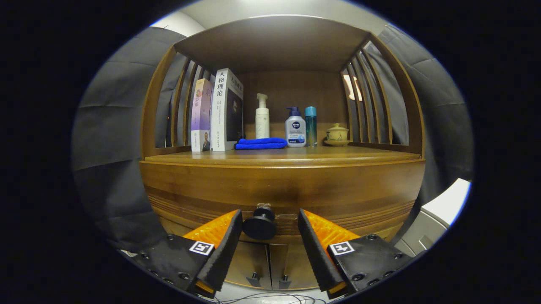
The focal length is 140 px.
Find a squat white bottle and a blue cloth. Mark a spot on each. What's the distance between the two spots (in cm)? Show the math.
Squat white bottle: at (296, 123), depth ≈ 38.5 cm
Blue cloth: at (273, 142), depth ≈ 35.6 cm
Difference across the image ≈ 9.4 cm
Depth difference = 38.5 - 35.6 = 2.9 cm
Straight-line distance = √(difference across the image² + depth difference²) = √(9.4² + 2.9²) = 9.8 cm
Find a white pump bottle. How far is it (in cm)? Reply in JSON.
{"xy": [262, 112], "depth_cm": 39.5}
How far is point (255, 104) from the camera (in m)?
0.494
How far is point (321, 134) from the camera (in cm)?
48.0
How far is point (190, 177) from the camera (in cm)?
17.5
